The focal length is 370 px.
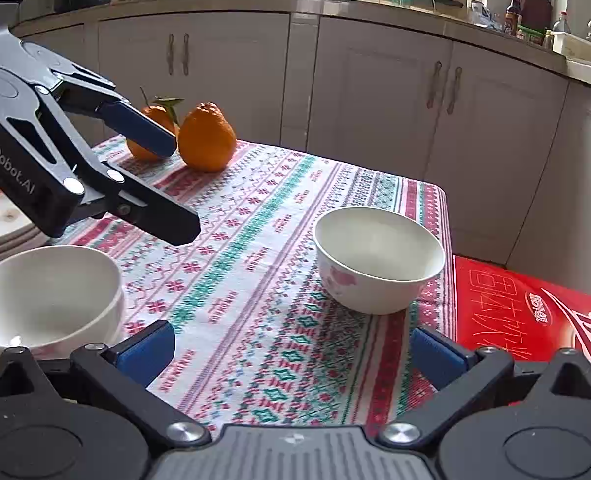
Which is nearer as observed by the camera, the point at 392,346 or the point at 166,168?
the point at 392,346

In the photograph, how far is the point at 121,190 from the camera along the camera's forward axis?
0.435 feet

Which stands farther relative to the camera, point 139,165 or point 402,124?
point 402,124

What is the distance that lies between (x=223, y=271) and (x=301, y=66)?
85.9 cm

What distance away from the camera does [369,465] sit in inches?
1.85

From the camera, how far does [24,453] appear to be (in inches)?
1.60

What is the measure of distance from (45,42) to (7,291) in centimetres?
152.2

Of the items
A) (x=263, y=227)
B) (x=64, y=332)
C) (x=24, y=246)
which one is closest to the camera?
(x=64, y=332)

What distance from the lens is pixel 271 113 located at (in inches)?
43.11

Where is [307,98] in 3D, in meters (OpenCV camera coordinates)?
(0.037, -0.422, 1.041)

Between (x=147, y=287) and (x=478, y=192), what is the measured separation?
1036 millimetres

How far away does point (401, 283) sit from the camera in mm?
249

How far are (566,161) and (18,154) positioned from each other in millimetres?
1102

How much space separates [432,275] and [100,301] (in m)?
0.240

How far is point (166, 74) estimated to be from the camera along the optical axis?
110.0cm

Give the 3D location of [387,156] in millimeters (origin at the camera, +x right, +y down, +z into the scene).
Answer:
(277, -253, 1071)

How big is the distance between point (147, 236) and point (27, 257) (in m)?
0.150

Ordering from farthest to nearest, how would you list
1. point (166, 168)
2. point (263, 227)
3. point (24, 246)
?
point (166, 168)
point (263, 227)
point (24, 246)

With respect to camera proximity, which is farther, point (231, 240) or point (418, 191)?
point (418, 191)

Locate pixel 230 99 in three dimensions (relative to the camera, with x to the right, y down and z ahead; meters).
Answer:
(-0.207, -0.448, 1.100)

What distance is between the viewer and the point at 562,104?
807 mm

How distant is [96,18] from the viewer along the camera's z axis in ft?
3.320

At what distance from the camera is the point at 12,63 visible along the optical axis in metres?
0.115
